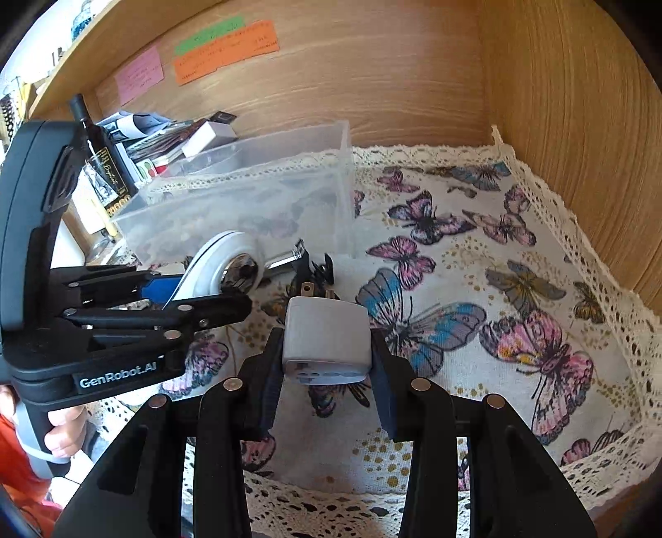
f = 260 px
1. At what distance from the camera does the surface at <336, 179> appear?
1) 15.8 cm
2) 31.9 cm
1
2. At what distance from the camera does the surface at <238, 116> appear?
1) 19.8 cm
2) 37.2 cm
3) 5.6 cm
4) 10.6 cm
2
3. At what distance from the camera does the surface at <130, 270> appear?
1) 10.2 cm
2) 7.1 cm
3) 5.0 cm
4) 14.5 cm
4
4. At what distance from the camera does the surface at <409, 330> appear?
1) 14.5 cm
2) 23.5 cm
1
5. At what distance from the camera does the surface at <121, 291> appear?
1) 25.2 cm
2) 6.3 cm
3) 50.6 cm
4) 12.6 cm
4
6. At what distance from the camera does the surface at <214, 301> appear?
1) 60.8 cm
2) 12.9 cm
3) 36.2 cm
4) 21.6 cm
2
